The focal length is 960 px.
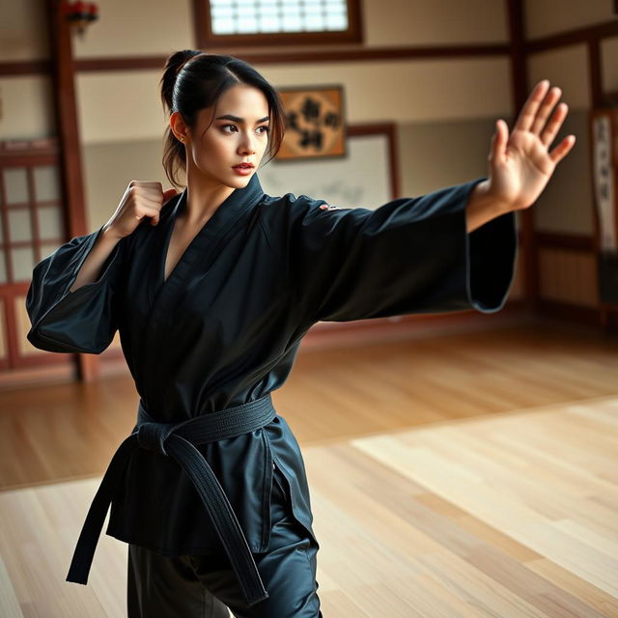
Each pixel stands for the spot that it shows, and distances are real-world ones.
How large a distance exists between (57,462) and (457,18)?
4479 millimetres

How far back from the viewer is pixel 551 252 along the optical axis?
7.26 metres

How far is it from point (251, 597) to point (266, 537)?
0.12 meters

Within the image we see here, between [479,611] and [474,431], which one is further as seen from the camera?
[474,431]

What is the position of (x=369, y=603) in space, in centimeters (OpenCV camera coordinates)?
(17, 84, 274)

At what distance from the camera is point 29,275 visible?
6309mm

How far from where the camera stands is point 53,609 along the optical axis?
2.83m

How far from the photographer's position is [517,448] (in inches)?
163

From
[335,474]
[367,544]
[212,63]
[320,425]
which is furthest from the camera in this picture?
[320,425]

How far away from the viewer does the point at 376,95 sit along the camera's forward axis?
273 inches

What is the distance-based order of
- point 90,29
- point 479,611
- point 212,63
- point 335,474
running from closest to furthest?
point 212,63, point 479,611, point 335,474, point 90,29

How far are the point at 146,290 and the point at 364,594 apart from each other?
4.74 feet

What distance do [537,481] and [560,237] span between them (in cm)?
378

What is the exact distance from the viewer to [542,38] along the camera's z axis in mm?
7043

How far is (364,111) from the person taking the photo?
6938 millimetres

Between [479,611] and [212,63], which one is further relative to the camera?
[479,611]

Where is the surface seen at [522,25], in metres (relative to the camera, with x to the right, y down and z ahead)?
(1.61, -2.13, 7.21)

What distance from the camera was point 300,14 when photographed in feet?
22.1

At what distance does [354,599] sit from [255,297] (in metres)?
1.45

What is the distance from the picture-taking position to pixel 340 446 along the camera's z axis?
14.3 feet

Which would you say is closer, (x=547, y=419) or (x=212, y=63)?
(x=212, y=63)

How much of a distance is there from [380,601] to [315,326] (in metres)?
4.16

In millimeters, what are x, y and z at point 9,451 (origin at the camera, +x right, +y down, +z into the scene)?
(-1452, 690, 4637)
